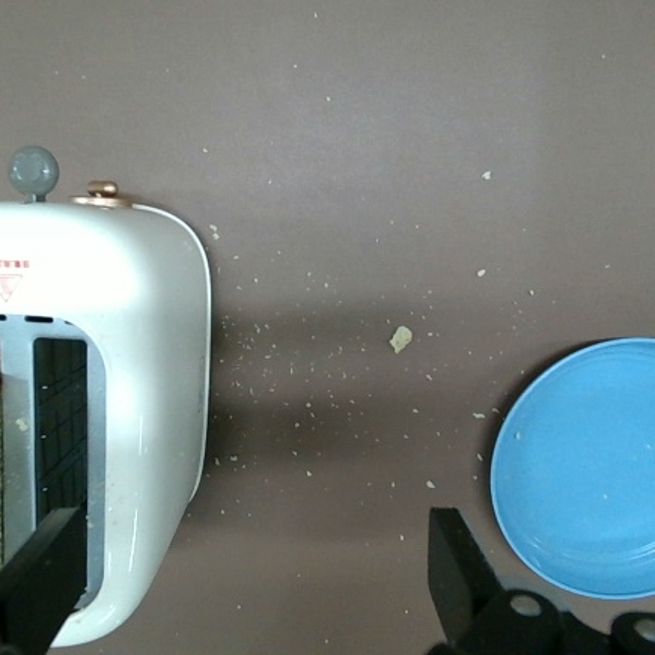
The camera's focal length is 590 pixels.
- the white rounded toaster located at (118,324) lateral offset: Left 7.1 centimeters
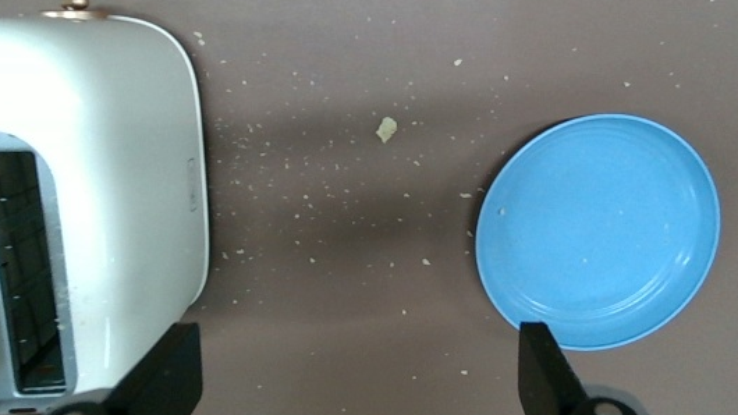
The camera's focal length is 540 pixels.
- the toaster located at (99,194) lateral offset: Left 13.4 centimeters
